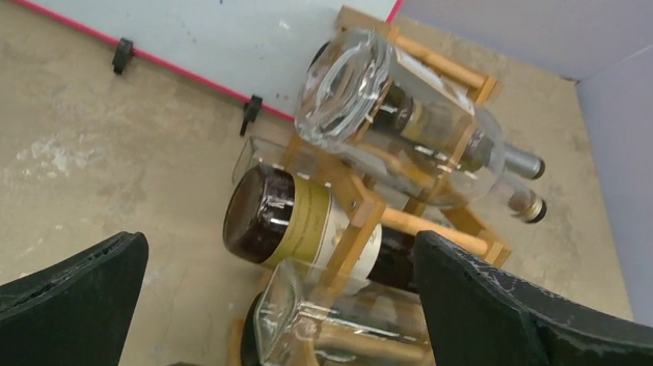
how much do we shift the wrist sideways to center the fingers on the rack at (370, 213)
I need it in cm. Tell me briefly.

Close to 5.2 cm right.

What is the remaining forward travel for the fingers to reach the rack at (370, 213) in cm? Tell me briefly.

About 9.0 cm.

